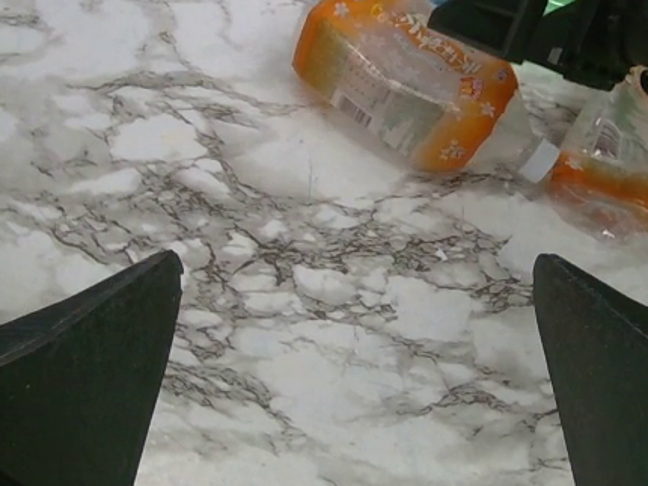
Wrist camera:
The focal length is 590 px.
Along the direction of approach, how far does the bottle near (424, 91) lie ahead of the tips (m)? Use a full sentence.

The forward distance from the fingertips along the gripper's axis to the bottle near (424, 91) is 0.221 meters.

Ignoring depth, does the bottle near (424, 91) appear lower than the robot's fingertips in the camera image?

No.

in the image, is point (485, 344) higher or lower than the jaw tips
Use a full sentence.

In the image, point (485, 344) appears lower than the jaw tips.

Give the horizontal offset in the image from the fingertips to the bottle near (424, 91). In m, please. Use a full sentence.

The off-center distance of the bottle near (424, 91) from the gripper centerline is 0.034 meters right.

